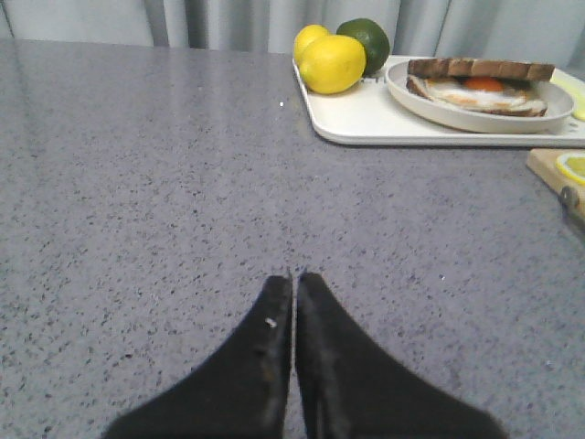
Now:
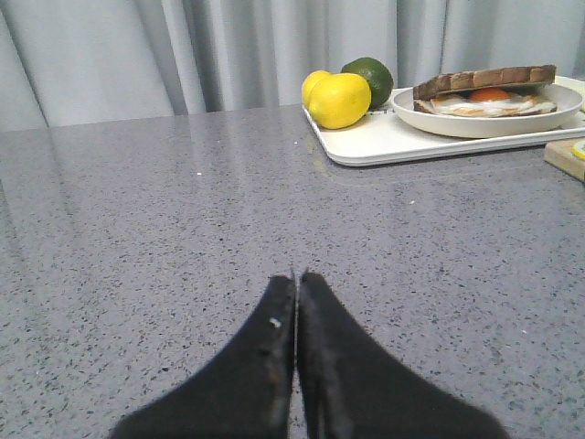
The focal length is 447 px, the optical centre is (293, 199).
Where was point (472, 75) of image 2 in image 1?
[471, 63]
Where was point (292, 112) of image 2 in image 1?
[280, 64]
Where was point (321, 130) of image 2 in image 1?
[309, 93]
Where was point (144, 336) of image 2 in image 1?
[109, 315]
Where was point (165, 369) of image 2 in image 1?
[128, 356]
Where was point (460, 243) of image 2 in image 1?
[433, 249]
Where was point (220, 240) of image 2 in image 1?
[194, 212]
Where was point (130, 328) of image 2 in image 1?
[94, 304]
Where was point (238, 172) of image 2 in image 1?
[218, 131]
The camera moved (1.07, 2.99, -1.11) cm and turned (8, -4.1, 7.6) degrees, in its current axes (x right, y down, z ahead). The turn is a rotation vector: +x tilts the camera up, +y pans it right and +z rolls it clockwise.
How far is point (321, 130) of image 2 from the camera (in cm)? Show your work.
In image 1: (309, 93)
Lens distortion: small
Corrected for the turn = (309, 93) rotated by (-8, 4.1, -7.6) degrees = (331, 154)
Shift in y = 154 − 130 = 24 px
Pixels from centre = 154 − 199 = -45 px
Depth = (focal length × move down − pixels from centre × move ahead) / shift = (447 × 2.99 − (-45) × (-1.11)) / 24 = (1336.53 − 49.95) / 24 = 1286.58 / 24 = 53.6 cm
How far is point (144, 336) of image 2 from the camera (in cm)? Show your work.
In image 1: (109, 315)
Lens distortion: small
Corrected for the turn = (109, 315) rotated by (-8, 4.1, -7.6) degrees = (158, 403)
Shift in y = 403 − 336 = 67 px
Pixels from centre = 403 − 199 = 204 px
Depth = (focal length × move down − pixels from centre × move ahead) / shift = (447 × 2.99 − 204 × (-1.11)) / 67 = (1336.53 − (-226.44)) / 67 = 1562.97 / 67 = 23.3 cm
